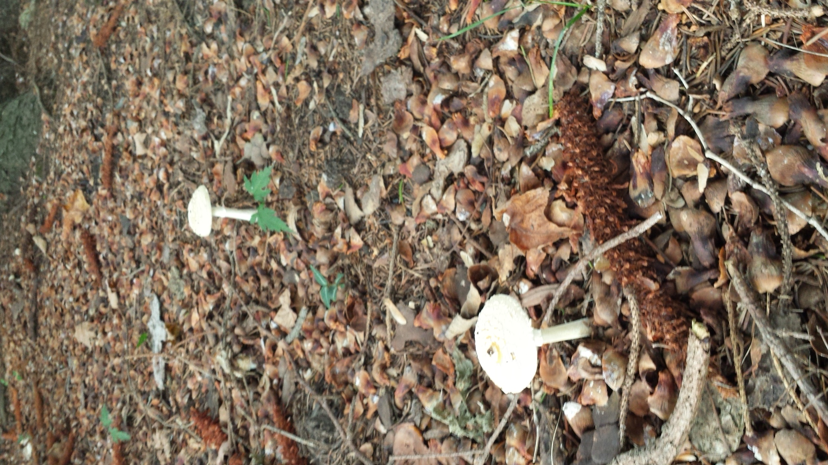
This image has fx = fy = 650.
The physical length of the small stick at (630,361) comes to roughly seven centimetres.
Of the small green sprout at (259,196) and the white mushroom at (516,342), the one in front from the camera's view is the white mushroom.
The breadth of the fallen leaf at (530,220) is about three centimetres.
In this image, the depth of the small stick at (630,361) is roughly twenty-eight centimetres.
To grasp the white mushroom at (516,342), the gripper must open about four centimetres.
